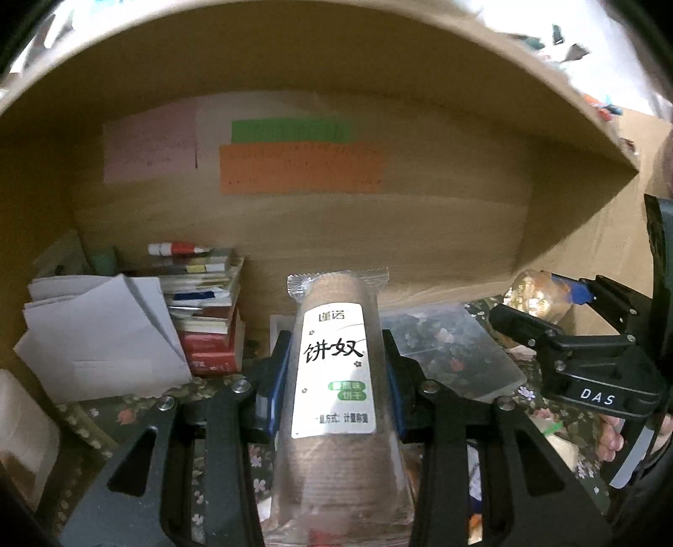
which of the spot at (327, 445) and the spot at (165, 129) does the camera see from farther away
spot at (165, 129)

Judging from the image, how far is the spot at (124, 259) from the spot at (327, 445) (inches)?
14.8

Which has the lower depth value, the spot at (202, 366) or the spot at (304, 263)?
spot at (202, 366)

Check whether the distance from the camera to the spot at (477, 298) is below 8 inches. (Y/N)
N

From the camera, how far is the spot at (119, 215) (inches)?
9.9

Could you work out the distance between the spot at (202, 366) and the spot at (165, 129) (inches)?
11.4

